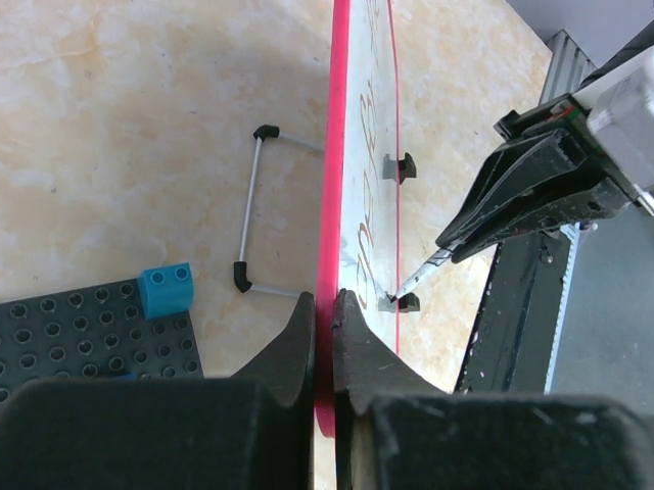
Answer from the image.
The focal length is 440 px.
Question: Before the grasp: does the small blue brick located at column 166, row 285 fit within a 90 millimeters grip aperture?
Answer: Yes.

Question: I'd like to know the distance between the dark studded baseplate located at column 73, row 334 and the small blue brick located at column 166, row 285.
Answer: 68 millimeters.

